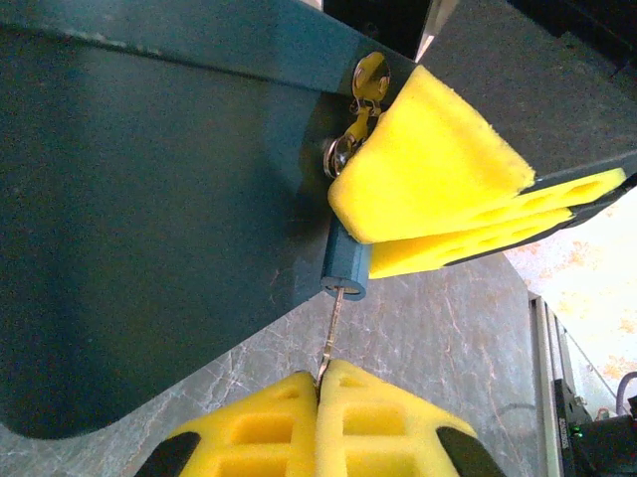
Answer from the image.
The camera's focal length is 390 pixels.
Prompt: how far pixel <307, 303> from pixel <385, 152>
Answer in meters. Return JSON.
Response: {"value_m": 0.17}

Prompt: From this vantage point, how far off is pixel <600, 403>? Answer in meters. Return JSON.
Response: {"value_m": 0.60}

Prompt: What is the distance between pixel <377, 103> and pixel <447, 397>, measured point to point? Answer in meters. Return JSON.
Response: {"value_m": 0.28}

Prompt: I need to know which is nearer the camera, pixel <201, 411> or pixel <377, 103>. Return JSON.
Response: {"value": "pixel <377, 103>"}

